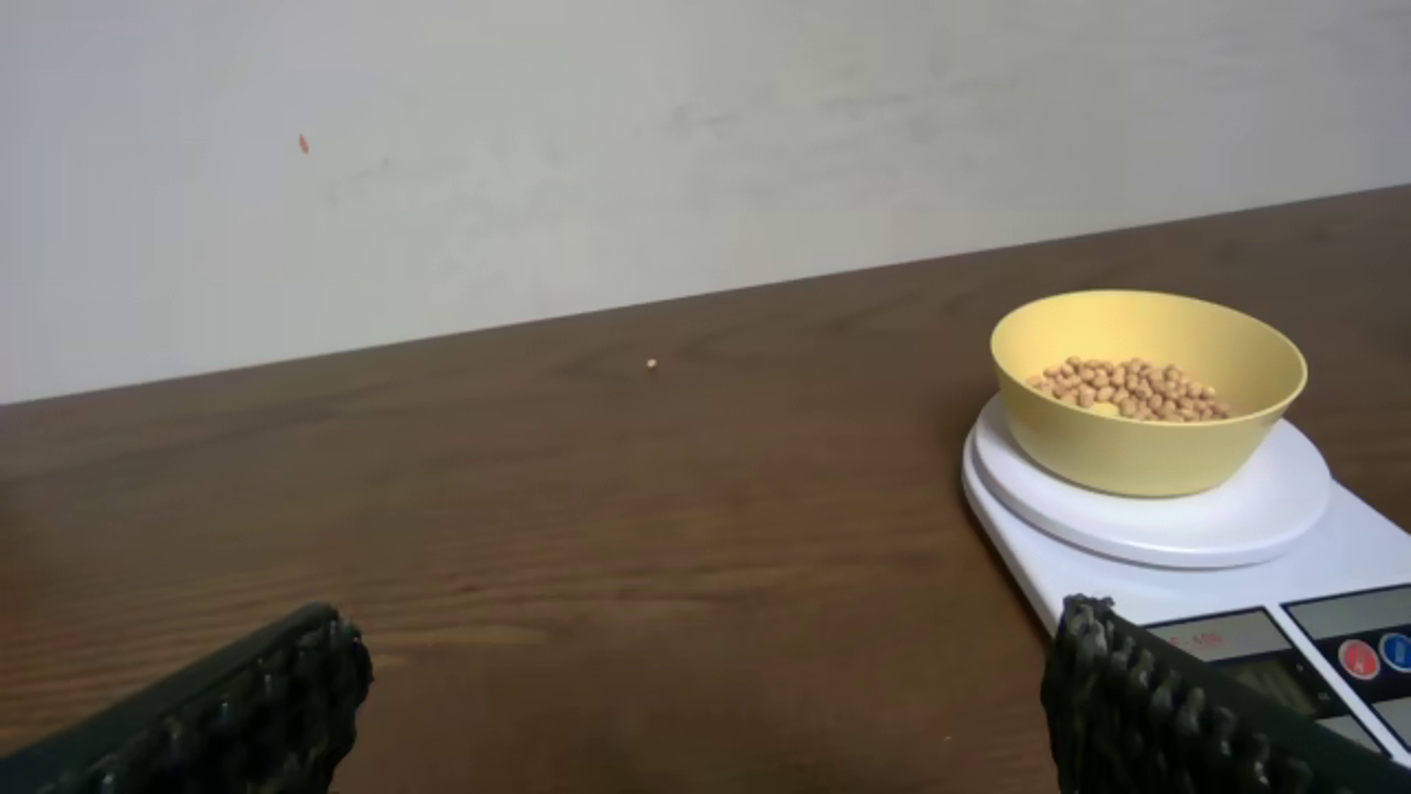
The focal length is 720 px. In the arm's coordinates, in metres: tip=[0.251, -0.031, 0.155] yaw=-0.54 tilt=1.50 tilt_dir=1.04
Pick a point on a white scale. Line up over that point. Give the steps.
White scale: at (1257, 565)
Spot straight below the gripper: below the image
Error right in the image ~ 0.201 m
Error up in the image ~ 0.140 m
Image right, in the arm's axes = (cos(yaw), sin(yaw)) = (cos(-0.54), sin(-0.54)) = (0.858, -0.514)
Image up, in the arm's axes = (-sin(yaw), cos(yaw)) = (0.514, 0.858)
Move = error right * image right + error up * image up = 0.201 * (0.858, -0.514) + 0.140 * (0.514, 0.858) = (0.244, 0.017) m
Goal = tip + move = (0.251, -0.031) + (0.244, 0.017) = (0.495, -0.014) m
Length of the move = sqrt(0.244**2 + 0.017**2) = 0.245 m
Lined up before the move (within 0.02 m)? 0.245 >= 0.02, so no
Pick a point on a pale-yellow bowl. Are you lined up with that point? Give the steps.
Pale-yellow bowl: at (1125, 455)
Spot straight below the gripper: below the image
Error right in the image ~ 0.151 m
Error up in the image ~ 0.162 m
Image right, in the arm's axes = (cos(yaw), sin(yaw)) = (cos(-0.54), sin(-0.54)) = (0.858, -0.514)
Image up, in the arm's axes = (-sin(yaw), cos(yaw)) = (0.514, 0.858)
Move = error right * image right + error up * image up = 0.151 * (0.858, -0.514) + 0.162 * (0.514, 0.858) = (0.213, 0.061) m
Goal = tip + move = (0.251, -0.031) + (0.213, 0.061) = (0.464, 0.030) m
Length of the move = sqrt(0.213**2 + 0.061**2) = 0.222 m
Lined up (within 0.02 m)? 0.222 >= 0.02, so no
